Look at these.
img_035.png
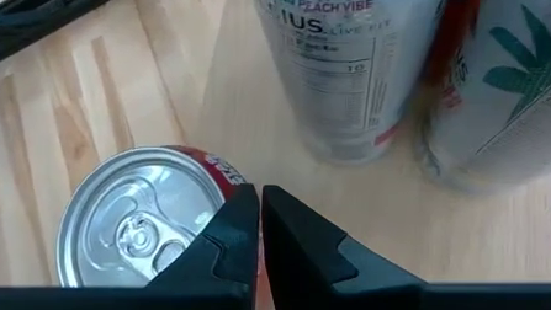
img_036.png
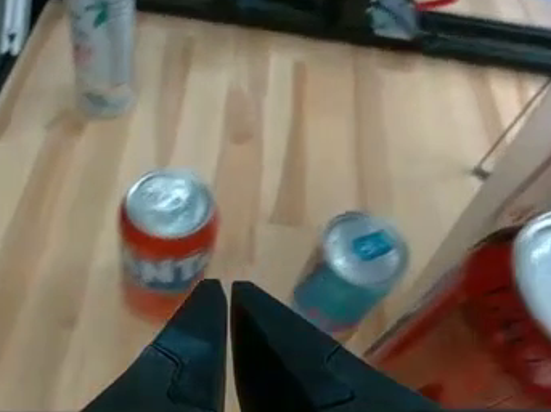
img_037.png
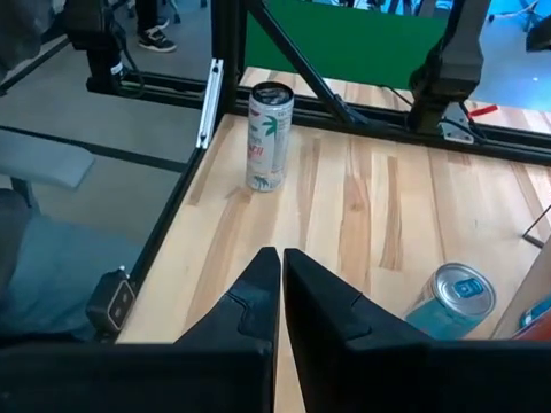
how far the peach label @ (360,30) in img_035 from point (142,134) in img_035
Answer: 36.6 centimeters.
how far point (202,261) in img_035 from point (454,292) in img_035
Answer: 3.9 centimeters.
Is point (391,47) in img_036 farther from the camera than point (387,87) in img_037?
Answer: Nope.
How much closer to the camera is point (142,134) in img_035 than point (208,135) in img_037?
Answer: 20.8 centimeters.
